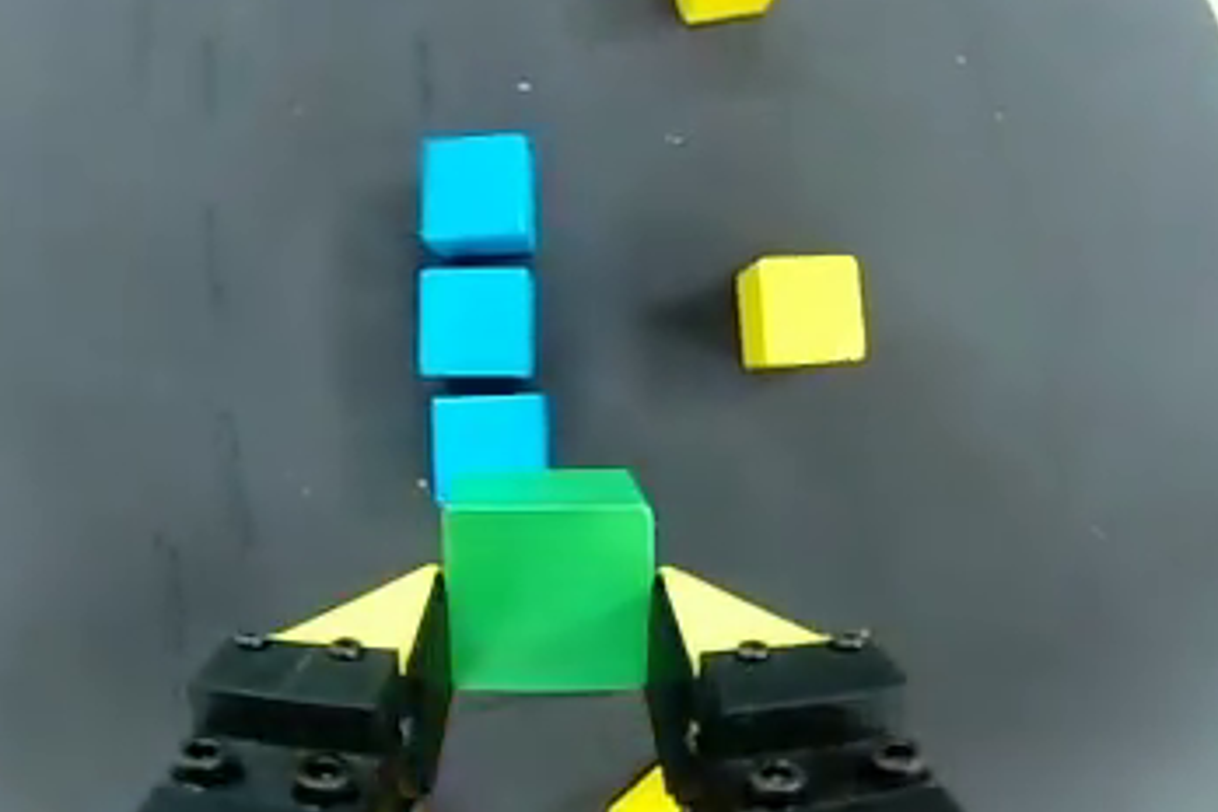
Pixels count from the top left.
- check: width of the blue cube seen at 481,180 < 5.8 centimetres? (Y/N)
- Y
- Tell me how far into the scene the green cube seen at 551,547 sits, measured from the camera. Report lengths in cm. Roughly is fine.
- Looks like 10 centimetres.
